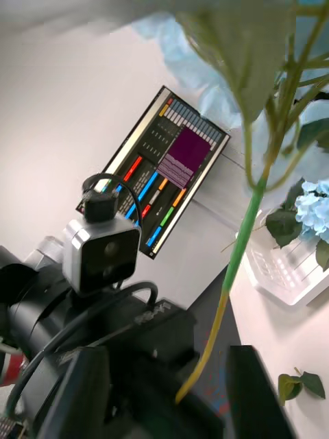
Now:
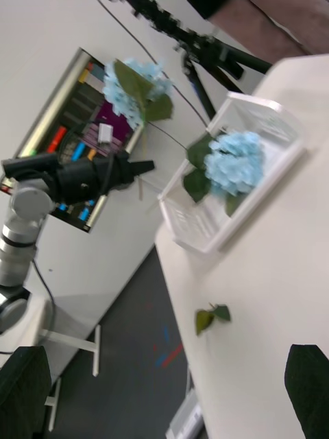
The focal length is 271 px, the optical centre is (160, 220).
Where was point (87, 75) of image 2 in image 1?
[167, 110]
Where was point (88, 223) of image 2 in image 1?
[154, 250]
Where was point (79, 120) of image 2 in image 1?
[156, 151]
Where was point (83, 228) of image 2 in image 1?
[149, 254]
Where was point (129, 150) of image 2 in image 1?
[200, 181]
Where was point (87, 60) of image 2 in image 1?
[168, 96]
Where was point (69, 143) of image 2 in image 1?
[145, 172]
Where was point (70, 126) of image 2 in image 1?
[148, 156]
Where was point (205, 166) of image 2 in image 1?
[295, 208]
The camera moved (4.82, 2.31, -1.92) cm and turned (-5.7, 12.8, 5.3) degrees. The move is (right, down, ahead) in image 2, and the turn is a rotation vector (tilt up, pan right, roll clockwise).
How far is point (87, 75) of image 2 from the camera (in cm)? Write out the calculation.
In image 1: (167, 110)
Lens distortion: small
With the camera's turn undone = (167, 110) rotated by (5.7, -12.8, -5.3) degrees = (92, 77)
Parallax in x = 92 - 87 = 5 px, too small to triangulate
Depth ≈ 179.4 cm
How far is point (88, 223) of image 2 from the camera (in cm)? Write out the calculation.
In image 1: (154, 250)
Lens distortion: small
With the camera's turn undone = (154, 250) rotated by (5.7, -12.8, -5.3) degrees = (94, 227)
Parallax in x = 94 - 88 = 6 px, too small to triangulate
Depth ≈ 188.9 cm
